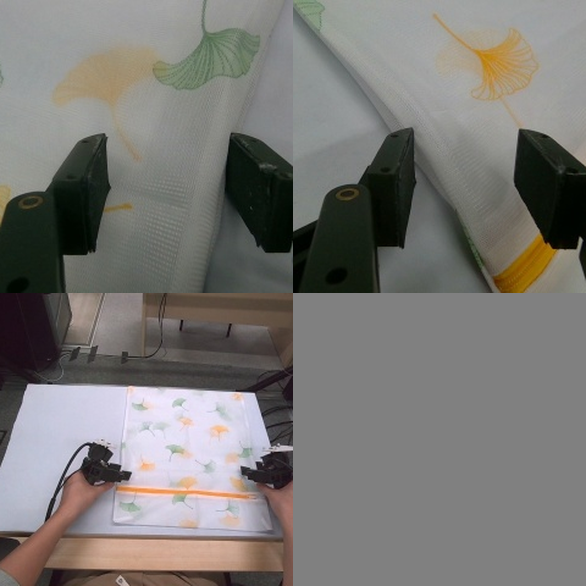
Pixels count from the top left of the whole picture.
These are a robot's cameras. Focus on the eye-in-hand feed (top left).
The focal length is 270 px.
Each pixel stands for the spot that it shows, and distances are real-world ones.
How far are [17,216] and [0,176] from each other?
0.212 feet

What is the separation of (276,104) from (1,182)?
12.5 centimetres

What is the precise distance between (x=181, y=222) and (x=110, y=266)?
0.028 meters

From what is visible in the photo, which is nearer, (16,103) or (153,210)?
(153,210)

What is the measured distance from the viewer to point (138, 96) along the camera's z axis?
4.80 inches

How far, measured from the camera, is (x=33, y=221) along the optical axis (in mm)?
62

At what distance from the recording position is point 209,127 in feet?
0.303

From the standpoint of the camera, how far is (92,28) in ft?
0.457

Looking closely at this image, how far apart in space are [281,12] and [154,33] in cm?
6.4

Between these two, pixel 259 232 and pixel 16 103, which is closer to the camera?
pixel 259 232

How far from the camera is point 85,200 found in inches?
2.78

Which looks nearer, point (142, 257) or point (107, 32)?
point (142, 257)

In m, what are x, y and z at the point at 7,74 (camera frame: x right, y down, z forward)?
(-0.070, -0.037, 0.136)

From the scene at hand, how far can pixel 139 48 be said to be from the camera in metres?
0.131

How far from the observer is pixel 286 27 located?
126 millimetres

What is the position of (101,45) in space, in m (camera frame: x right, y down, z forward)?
(-0.022, -0.051, 0.135)

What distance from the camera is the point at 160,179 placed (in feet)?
0.345
